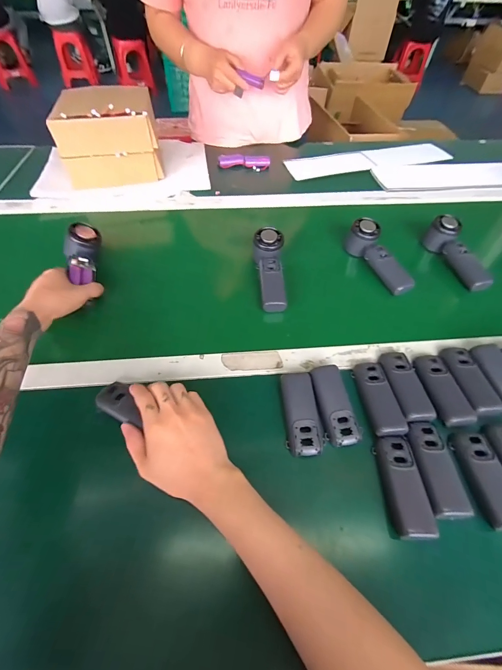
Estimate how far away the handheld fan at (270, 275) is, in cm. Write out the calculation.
Edges: (267, 227), (272, 312)
Actual size: about 15.4 cm
Size in pixels = sqrt((272 - 267)^2 + (312 - 227)^2) = 85 px
Focal length: about 300 px
Distance from the camera = focal length * actual size / size in pixels = 300 * 15.4 / 85 = 54.4 cm
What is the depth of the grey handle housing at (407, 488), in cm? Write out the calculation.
Edges: (384, 437), (419, 539)
Actual size: about 12.2 cm
Size in pixels = sqrt((419 - 384)^2 + (539 - 437)^2) = 108 px
Distance from the camera = focal length * actual size / size in pixels = 300 * 12.2 / 108 = 33.9 cm
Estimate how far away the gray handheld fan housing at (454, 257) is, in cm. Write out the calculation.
Edges: (431, 223), (492, 284)
Actual size: about 16.2 cm
Size in pixels = sqrt((492 - 431)^2 + (284 - 223)^2) = 86 px
Distance from the camera = focal length * actual size / size in pixels = 300 * 16.2 / 86 = 56.5 cm
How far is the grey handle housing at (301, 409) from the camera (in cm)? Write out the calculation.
Edges: (297, 373), (307, 456)
Actual size: about 11.0 cm
Size in pixels = sqrt((307 - 297)^2 + (456 - 373)^2) = 84 px
Distance from the camera = focal length * actual size / size in pixels = 300 * 11.0 / 84 = 39.3 cm
